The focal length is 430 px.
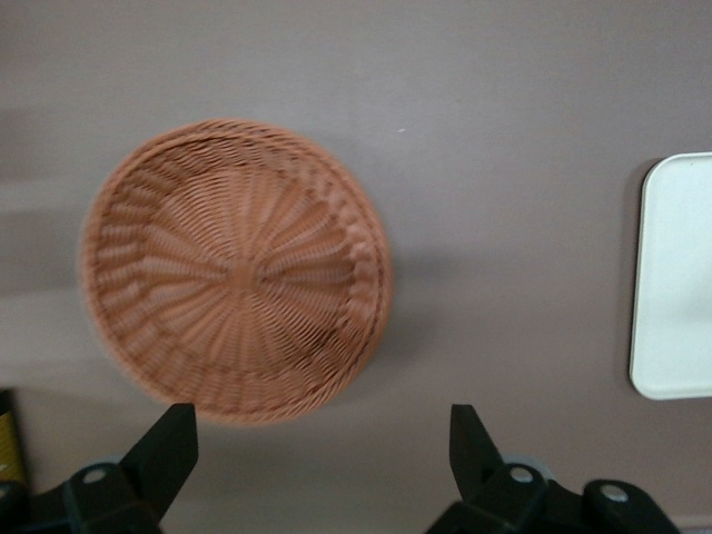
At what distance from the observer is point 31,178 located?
437 mm

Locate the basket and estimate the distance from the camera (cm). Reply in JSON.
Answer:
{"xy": [234, 267], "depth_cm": 44.4}

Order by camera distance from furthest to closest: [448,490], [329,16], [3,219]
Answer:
[448,490]
[3,219]
[329,16]

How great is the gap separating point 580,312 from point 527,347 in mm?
68

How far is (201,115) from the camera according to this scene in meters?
0.425

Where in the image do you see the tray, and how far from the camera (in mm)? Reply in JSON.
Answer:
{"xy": [680, 278], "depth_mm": 458}

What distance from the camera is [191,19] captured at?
16.06 inches

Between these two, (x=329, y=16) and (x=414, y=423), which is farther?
(x=414, y=423)

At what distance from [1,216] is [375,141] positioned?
1.289 feet

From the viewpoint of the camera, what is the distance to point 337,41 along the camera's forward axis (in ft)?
1.354

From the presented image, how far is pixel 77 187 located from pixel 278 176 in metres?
0.210

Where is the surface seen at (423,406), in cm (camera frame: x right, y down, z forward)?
(7.3, 15.2, 49.0)

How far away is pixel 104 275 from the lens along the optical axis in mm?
416

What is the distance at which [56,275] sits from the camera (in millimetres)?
457

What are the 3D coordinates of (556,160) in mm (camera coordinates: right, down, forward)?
(201, -114, 436)

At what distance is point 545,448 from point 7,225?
0.640 m

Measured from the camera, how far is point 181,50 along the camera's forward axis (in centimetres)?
41.4

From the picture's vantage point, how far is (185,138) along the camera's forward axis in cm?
37.8
